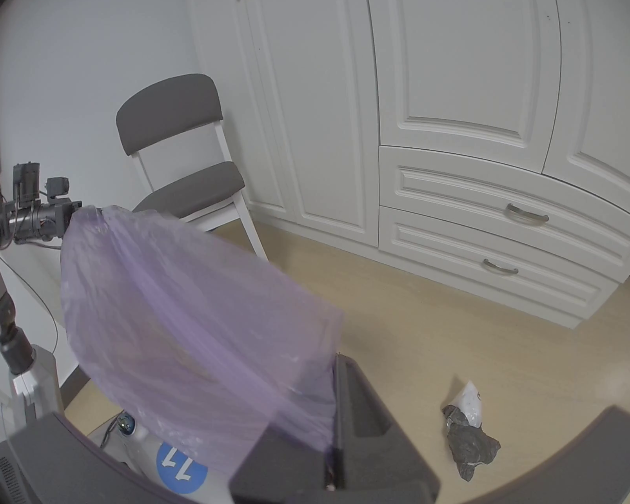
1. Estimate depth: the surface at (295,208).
Around 87.4 cm.
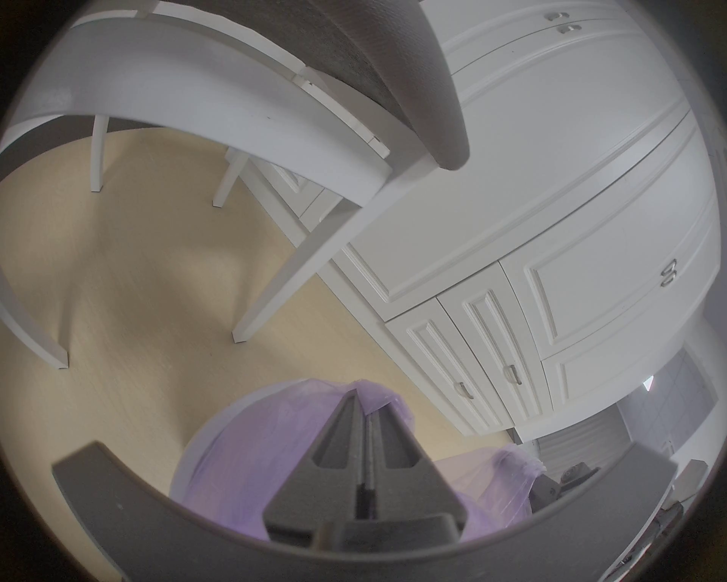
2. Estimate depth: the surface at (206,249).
Around 36.3 cm.
